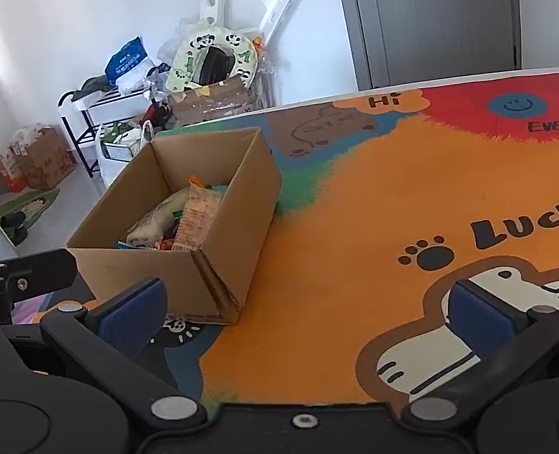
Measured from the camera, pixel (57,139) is 247.6 cm away.
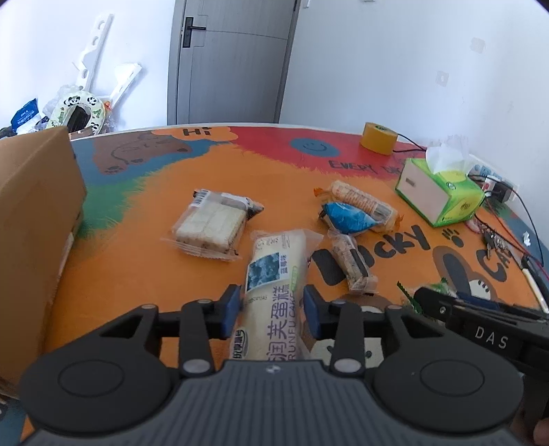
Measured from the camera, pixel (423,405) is 4.0 cm away.
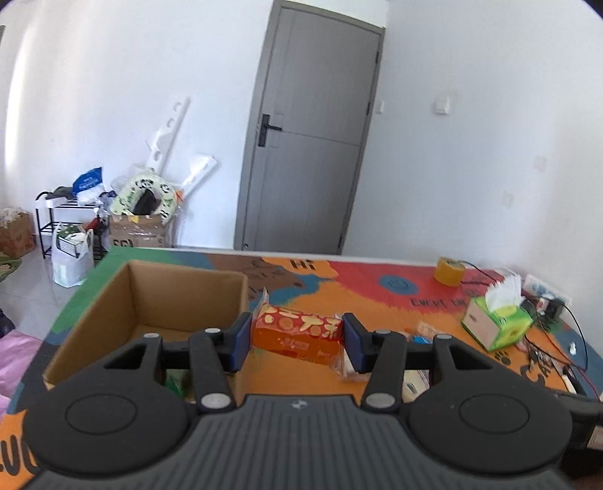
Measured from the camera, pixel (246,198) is 191.8 cm away.
